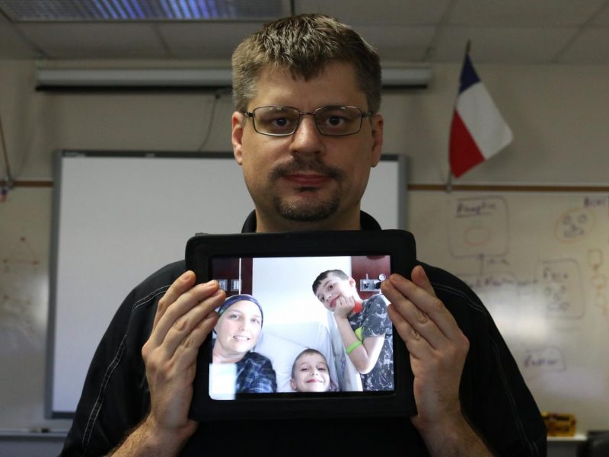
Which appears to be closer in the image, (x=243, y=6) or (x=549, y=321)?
(x=243, y=6)

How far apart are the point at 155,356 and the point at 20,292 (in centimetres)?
265

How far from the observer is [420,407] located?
754mm

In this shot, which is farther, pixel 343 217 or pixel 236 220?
pixel 236 220

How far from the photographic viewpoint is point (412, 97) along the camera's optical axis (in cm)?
315

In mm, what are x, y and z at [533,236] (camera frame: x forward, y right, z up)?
(3074, 1165, -41)

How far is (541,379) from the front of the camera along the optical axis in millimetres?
2999

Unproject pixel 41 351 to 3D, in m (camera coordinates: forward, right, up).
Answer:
(3.07, -1.33, -0.62)

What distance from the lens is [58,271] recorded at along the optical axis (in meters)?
3.03

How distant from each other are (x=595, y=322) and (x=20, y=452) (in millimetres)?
2920

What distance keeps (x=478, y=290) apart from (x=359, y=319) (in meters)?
2.42

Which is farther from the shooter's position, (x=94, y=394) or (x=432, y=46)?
(x=432, y=46)

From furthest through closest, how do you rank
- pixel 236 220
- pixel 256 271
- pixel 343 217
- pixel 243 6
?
pixel 236 220, pixel 243 6, pixel 343 217, pixel 256 271

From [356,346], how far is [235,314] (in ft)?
0.52

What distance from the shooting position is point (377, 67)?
3.16ft

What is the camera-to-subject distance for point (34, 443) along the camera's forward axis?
2.92 metres

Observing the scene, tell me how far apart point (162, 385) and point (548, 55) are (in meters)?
2.88

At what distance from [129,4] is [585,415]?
2863 millimetres

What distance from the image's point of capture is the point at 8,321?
3.08m

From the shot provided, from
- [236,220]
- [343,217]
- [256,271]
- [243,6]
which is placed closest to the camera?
[256,271]

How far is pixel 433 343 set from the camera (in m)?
0.74

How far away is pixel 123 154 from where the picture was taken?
10.1ft

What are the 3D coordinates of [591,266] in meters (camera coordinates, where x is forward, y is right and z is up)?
(3.06, 1.46, -0.19)
